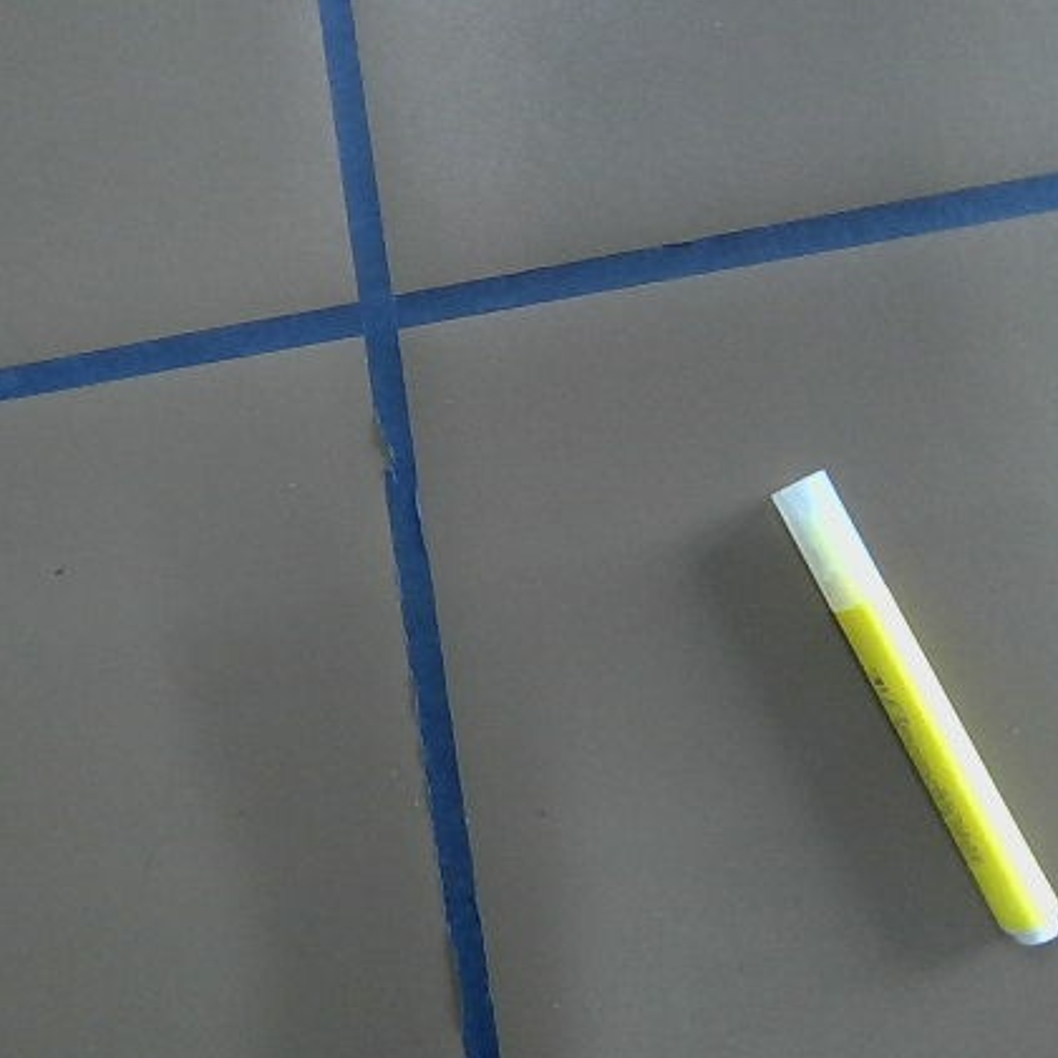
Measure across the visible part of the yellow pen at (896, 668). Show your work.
True span: about 13.2 cm
Edges: (796, 484), (1044, 940)
Span in pixels = sqrt((1044 - 796)^2 + (940 - 484)^2) = 519 px
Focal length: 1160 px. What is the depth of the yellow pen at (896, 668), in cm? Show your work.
Depth = focal length * true span / span in pixels = 1160 * 13.2 / 519 = 29.5 cm
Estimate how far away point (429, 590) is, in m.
0.336
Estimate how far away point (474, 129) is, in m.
0.340
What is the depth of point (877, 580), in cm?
30.8
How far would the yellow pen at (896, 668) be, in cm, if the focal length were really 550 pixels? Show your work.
Depth = focal length * true span / span in pixels = 550 * 13.2 / 519 = 14.0 cm
